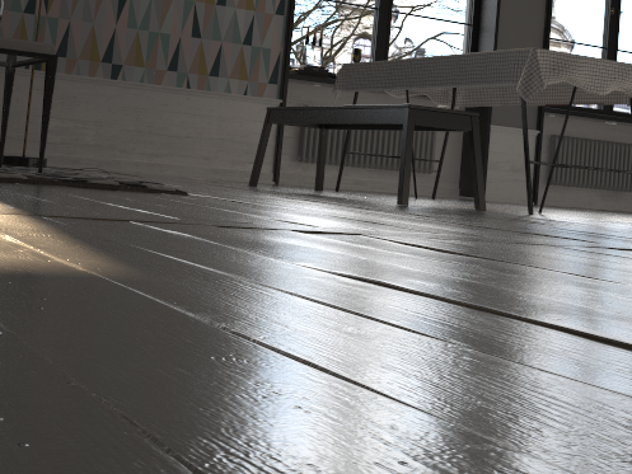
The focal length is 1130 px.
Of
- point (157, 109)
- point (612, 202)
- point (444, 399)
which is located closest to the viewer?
point (444, 399)

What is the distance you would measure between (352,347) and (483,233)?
2.04m

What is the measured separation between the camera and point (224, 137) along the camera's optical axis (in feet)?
25.4

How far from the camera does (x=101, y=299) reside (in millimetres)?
927

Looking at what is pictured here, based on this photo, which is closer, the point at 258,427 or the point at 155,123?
the point at 258,427

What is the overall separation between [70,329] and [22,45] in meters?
3.60

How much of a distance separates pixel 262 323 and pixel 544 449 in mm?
361

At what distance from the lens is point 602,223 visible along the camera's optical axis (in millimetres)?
4936

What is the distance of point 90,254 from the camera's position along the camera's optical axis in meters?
1.32

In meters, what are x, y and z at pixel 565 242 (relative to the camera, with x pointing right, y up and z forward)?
(0.59, -0.01, 2.67)

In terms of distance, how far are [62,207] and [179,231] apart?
563mm

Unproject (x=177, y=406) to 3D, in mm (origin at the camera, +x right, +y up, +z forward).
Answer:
(-66, -80, 558)

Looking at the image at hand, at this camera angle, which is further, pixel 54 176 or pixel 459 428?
pixel 54 176

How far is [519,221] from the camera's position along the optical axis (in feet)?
13.3

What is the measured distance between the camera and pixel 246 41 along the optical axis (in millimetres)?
7746

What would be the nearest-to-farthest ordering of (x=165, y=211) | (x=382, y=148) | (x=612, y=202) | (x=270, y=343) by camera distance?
(x=270, y=343), (x=165, y=211), (x=382, y=148), (x=612, y=202)

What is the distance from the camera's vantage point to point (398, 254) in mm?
1773

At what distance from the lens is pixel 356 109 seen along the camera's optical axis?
548 cm

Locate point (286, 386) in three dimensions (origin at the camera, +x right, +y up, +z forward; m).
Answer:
(-0.02, -0.08, 0.63)

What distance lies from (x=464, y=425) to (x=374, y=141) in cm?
798

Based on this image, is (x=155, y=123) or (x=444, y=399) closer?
(x=444, y=399)

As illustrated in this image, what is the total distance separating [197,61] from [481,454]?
7261 millimetres

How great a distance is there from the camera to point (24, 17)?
7.05m
